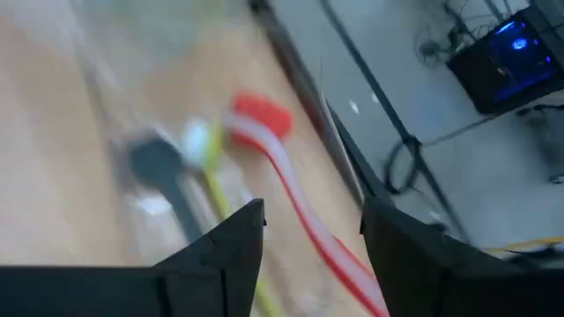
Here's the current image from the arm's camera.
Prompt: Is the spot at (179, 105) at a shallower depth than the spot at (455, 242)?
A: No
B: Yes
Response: A: No

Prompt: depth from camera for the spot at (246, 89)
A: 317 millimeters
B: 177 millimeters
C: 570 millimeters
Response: A: 317 millimeters

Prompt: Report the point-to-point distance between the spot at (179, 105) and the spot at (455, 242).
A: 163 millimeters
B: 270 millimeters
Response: B: 270 millimeters

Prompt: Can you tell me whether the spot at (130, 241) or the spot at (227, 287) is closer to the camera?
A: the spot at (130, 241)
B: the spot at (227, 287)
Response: B: the spot at (227, 287)

